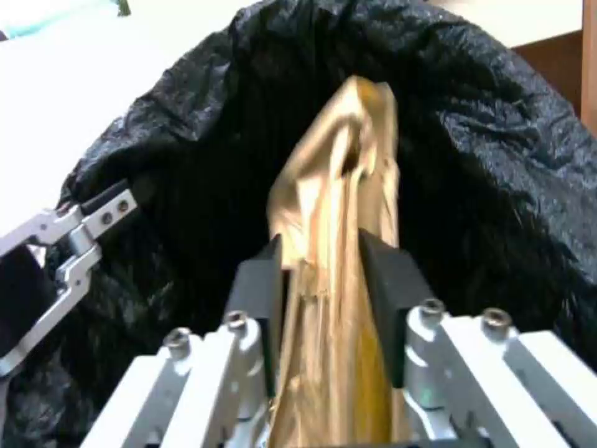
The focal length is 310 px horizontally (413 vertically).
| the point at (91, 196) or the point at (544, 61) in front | The point at (91, 196) |
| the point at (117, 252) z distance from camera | 200 mm |
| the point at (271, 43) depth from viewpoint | 194 mm |
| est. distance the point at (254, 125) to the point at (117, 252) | 111 mm |
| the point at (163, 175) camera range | 205 mm |
